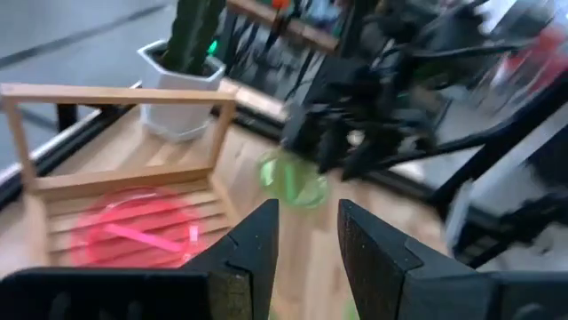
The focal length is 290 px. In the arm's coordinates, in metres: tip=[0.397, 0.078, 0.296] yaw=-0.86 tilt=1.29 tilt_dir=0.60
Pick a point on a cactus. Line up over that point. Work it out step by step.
Cactus: at (196, 22)
Spot straight below the gripper: below the picture
Offset right in the picture ~ -0.138 m
Offset up in the picture ~ 0.416 m
Picture right, in the arm's axes = (cos(yaw), sin(yaw)) = (cos(-0.86), sin(-0.86)) = (0.652, -0.758)
Picture up, in the arm's axes = (-sin(yaw), cos(yaw)) = (0.758, 0.652)
Move = offset right * picture right + offset up * picture up = -0.138 * (0.652, -0.758) + 0.416 * (0.758, 0.652) = (0.225, 0.376) m
New position = tip + move = (0.397, 0.078) + (0.225, 0.376) = (0.622, 0.454) m
Length of the move = sqrt(0.225**2 + 0.376**2) = 0.438 m
Already lined up (within 0.02 m)? 0.438 >= 0.02, so no
